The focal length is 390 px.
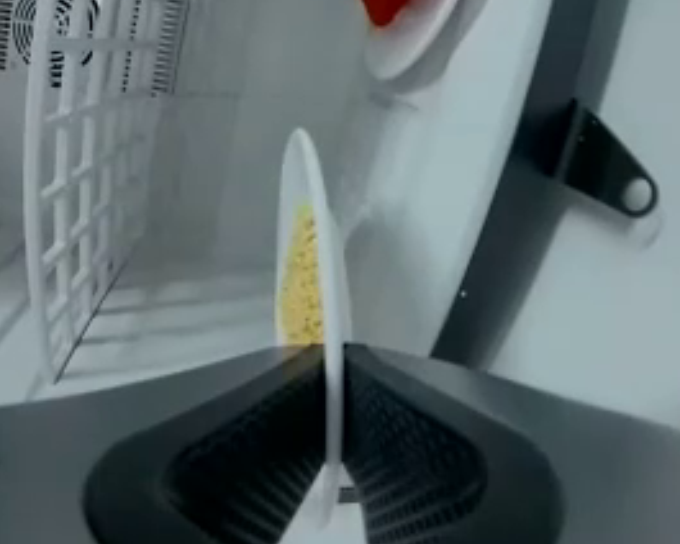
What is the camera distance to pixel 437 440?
0.258 feet

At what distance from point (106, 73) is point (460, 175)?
191mm

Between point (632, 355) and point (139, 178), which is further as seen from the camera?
point (139, 178)

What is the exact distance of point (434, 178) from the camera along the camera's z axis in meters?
0.16

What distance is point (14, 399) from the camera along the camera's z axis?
0.588 feet

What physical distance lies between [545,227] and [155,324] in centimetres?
24.6

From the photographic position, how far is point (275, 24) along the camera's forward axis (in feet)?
0.85

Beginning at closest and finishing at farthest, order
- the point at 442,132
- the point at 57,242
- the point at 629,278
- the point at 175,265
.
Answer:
1. the point at 629,278
2. the point at 442,132
3. the point at 57,242
4. the point at 175,265

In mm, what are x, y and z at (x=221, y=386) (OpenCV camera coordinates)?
(-26, 26, 88)

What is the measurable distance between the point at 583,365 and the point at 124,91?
0.28 meters

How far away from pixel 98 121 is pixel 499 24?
20.6 cm

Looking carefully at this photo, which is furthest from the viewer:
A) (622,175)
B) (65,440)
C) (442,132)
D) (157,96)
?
(157,96)

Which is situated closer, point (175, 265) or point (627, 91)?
point (627, 91)

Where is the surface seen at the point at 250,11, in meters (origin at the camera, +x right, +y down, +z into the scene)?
(-0.072, -0.198, 0.250)

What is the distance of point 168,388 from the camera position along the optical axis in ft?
0.27

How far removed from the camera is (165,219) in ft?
1.08

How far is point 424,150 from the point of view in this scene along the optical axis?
0.17 meters

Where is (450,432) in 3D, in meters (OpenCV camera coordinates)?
(0.021, 0.032, 0.075)

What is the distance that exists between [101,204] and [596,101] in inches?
10.93

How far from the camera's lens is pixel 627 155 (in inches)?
4.07

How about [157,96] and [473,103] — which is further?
[157,96]

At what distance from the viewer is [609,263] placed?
13.5 cm

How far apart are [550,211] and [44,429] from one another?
0.19 meters
